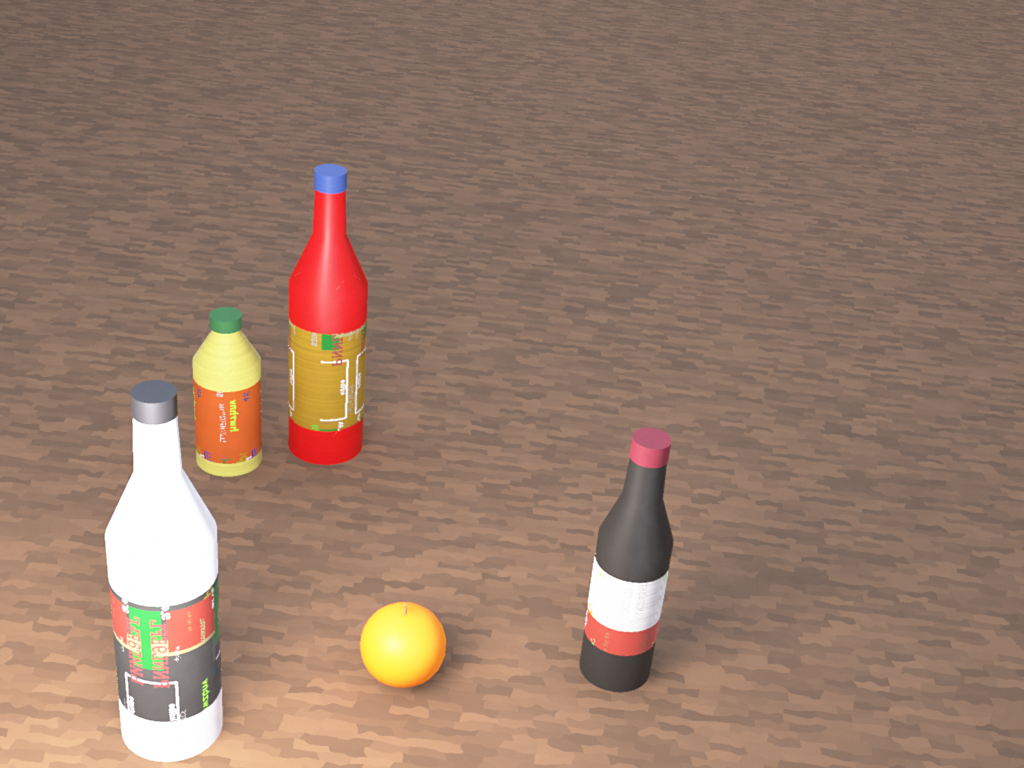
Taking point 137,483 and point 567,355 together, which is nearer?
point 137,483

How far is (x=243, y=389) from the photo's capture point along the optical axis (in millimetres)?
1298

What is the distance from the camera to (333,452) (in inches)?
53.84

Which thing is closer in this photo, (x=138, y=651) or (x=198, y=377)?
(x=138, y=651)

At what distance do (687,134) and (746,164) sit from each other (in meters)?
0.14

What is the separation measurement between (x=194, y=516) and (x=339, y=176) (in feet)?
1.37

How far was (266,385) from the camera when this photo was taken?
1.49 m

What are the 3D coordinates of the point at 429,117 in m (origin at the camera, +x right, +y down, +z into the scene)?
(-0.137, -0.443, 2.267)

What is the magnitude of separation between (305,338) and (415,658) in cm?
36.7

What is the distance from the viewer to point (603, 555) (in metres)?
1.07

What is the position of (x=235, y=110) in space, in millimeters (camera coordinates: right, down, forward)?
(-449, -444, 2217)

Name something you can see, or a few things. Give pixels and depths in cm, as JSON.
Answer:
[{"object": "bottle", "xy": [227, 398], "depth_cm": 129.6}]

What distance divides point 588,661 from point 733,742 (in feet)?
0.44

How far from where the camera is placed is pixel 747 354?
165.0 cm

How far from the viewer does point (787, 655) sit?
1184 mm

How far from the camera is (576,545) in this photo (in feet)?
4.24

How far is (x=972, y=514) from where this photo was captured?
139.6 cm

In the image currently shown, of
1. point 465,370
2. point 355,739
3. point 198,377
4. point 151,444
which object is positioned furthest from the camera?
point 465,370
